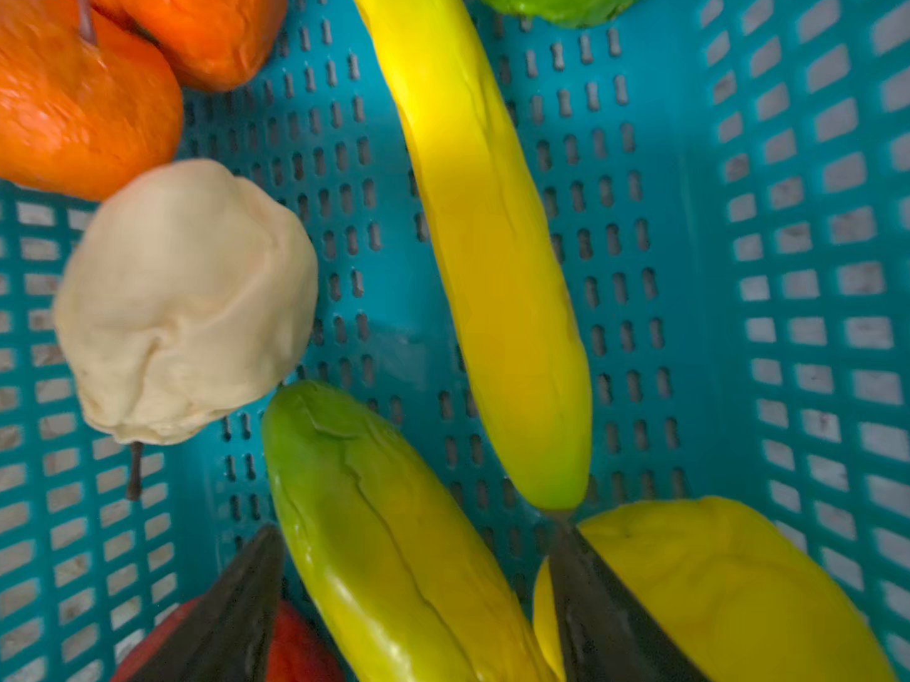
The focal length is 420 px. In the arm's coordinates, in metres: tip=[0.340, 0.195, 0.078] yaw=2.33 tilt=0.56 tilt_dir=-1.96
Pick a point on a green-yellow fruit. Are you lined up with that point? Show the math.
Green-yellow fruit: at (383, 519)
Going straight down, the gripper lands at: (426, 511)
Gap right in the picture ≈ -0.010 m
Gap up in the picture ≈ 0.000 m
Picture right, in the arm's axes = (cos(yaw), sin(yaw)) = (cos(2.33), sin(2.33)) = (-0.688, 0.725)
Picture up, in the arm's axes = (-sin(yaw), cos(yaw)) = (-0.725, -0.688)
Move = gap right * picture right + gap up * picture up = -0.010 * (-0.688, 0.725) + 0.000 * (-0.725, -0.688) = (0.007, -0.007) m
New position = tip + move = (0.340, 0.195) + (0.007, -0.007) = (0.347, 0.188) m
Distance to move = sqrt(0.007^2 + (-0.007)^2) = 0.010 m
Lined up (within 0.02 m)? 0.010 < 0.02, so yes
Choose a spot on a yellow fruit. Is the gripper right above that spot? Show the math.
Yellow fruit: at (721, 583)
Going straight down, the gripper lands at: (426, 511)
Gap right in the picture ≈ 0.065 m
Gap up in the picture ≈ -0.004 m
Picture right, in the arm's axes = (cos(yaw), sin(yaw)) = (cos(2.33), sin(2.33)) = (-0.688, 0.725)
Picture up, in the arm's axes = (-sin(yaw), cos(yaw)) = (-0.725, -0.688)
Move = gap right * picture right + gap up * picture up = 0.065 * (-0.688, 0.725) + (-0.004) * (-0.725, -0.688) = (-0.042, 0.050) m
New position = tip + move = (0.340, 0.195) + (-0.042, 0.050) = (0.298, 0.245) m
Distance to move = sqrt((-0.042)^2 + 0.050^2) = 0.065 m
Lined up (within 0.02 m)? 0.065 >= 0.02, so no
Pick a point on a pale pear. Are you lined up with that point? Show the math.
Pale pear: at (187, 304)
Going straight down, the gripper lands at: (426, 511)
Gap right in the picture ≈ -0.056 m
Gap up in the picture ≈ 0.052 m
Picture right, in the arm's axes = (cos(yaw), sin(yaw)) = (cos(2.33), sin(2.33)) = (-0.688, 0.725)
Picture up, in the arm's axes = (-sin(yaw), cos(yaw)) = (-0.725, -0.688)
Move = gap right * picture right + gap up * picture up = -0.056 * (-0.688, 0.725) + 0.052 * (-0.725, -0.688) = (0.001, -0.076) m
New position = tip + move = (0.340, 0.195) + (0.001, -0.076) = (0.341, 0.119) m
Distance to move = sqrt(0.001^2 + (-0.076)^2) = 0.076 m
Lined up (within 0.02 m)? 0.076 >= 0.02, so no
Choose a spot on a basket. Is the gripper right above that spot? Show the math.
Basket: at (800, 259)
Going straight down, the gripper lands at: (426, 511)
Gap right in the picture ≈ 0.089 m
Gap up in the picture ≈ 0.060 m
Picture right, in the arm's axes = (cos(yaw), sin(yaw)) = (cos(2.33), sin(2.33)) = (-0.688, 0.725)
Picture up, in the arm's axes = (-sin(yaw), cos(yaw)) = (-0.725, -0.688)
Move = gap right * picture right + gap up * picture up = 0.089 * (-0.688, 0.725) + 0.060 * (-0.725, -0.688) = (-0.105, 0.023) m
New position = tip + move = (0.340, 0.195) + (-0.105, 0.023) = (0.235, 0.218) m
Distance to move = sqrt((-0.105)^2 + 0.023^2) = 0.107 m
Lined up (within 0.02 m)? 0.107 >= 0.02, so no
